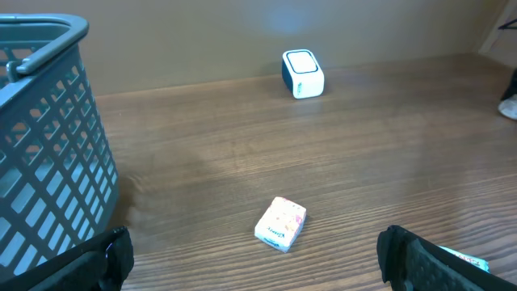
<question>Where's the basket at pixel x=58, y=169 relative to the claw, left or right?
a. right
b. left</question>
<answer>b. left</answer>
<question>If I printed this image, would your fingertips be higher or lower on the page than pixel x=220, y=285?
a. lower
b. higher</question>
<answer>b. higher</answer>
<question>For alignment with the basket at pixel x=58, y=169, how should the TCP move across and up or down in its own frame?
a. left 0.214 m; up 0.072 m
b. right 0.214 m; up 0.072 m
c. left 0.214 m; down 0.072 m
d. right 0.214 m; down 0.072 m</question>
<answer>c. left 0.214 m; down 0.072 m</answer>
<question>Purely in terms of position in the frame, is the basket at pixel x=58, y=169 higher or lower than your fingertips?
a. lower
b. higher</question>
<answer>b. higher</answer>
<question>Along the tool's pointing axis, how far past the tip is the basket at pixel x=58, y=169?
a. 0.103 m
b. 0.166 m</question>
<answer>b. 0.166 m</answer>
